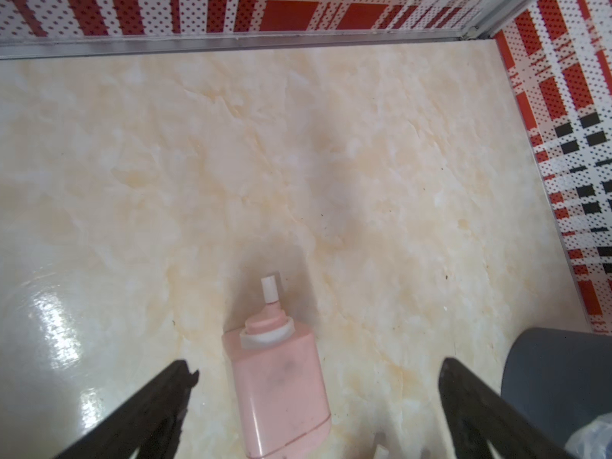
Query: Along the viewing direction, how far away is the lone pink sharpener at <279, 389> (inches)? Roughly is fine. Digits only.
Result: 6
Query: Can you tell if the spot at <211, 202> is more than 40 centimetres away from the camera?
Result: nope
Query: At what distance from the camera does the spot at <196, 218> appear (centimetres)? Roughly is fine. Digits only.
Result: 22
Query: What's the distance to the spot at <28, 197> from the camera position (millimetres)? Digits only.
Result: 179
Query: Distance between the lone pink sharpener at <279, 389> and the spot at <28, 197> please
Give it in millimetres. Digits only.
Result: 204
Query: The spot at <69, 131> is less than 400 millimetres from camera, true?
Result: yep
